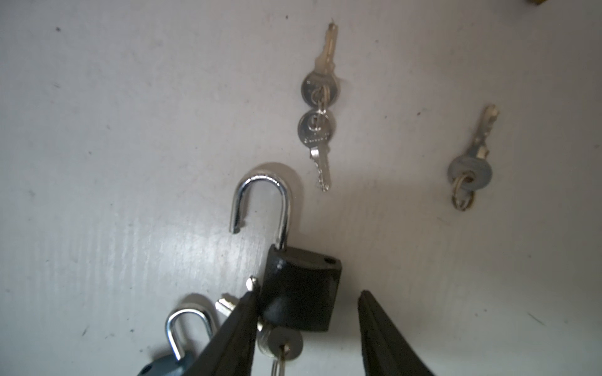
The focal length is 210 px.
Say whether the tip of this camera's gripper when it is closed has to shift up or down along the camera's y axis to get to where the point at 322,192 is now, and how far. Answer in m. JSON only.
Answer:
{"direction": "up", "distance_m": 0.047}

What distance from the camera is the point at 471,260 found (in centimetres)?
9.7

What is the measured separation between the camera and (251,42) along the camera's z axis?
0.286ft

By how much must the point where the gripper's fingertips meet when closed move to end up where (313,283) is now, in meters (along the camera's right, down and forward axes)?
(0.003, -0.012, -0.008)

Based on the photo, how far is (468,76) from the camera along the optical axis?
88 mm

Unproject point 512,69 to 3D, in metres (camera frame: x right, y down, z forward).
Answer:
(0.084, -0.044, 0.087)

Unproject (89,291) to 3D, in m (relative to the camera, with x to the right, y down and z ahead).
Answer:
(-0.105, 0.048, 0.101)

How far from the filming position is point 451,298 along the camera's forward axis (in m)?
0.10

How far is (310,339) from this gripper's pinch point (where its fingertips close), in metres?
0.02

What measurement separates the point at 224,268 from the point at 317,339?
0.06 metres

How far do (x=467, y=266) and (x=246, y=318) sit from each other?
3.91 inches

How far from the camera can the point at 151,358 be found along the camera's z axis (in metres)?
0.10

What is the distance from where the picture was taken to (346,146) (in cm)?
9.2

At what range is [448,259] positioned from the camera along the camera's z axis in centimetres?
9.7

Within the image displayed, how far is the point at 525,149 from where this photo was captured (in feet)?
0.30

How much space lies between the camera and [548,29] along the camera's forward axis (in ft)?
0.28

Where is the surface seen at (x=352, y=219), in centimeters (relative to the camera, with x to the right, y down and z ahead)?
(2.0, 1.6, 9.5)

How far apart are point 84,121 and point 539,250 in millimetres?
209

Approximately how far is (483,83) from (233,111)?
106mm

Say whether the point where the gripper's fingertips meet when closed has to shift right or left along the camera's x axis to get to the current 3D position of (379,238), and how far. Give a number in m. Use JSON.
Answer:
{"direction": "right", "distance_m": 0.033}

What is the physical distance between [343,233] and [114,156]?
0.11 metres

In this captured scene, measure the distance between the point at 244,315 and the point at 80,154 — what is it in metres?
0.10
